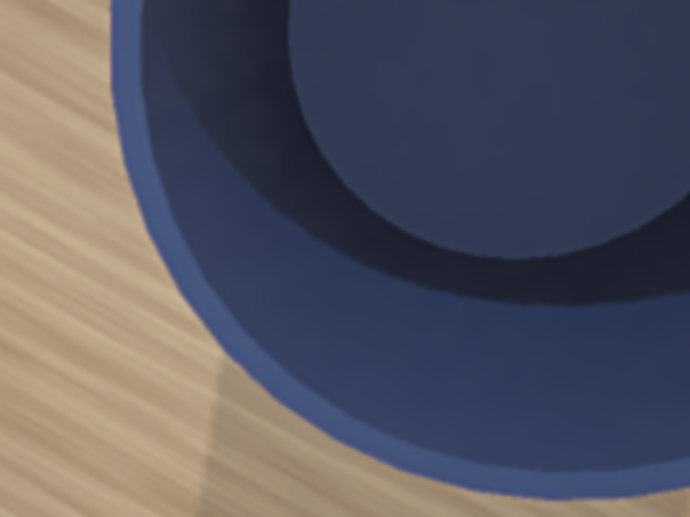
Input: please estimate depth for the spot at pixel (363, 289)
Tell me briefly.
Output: The spot at pixel (363, 289) sits about 14.3cm away.
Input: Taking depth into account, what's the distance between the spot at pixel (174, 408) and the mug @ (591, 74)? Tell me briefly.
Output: Roughly 9.6cm in a straight line.
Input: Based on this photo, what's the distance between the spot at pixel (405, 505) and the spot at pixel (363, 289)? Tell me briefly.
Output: About 7.4cm.
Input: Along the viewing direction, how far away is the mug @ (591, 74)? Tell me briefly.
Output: Maybe 17.7cm.
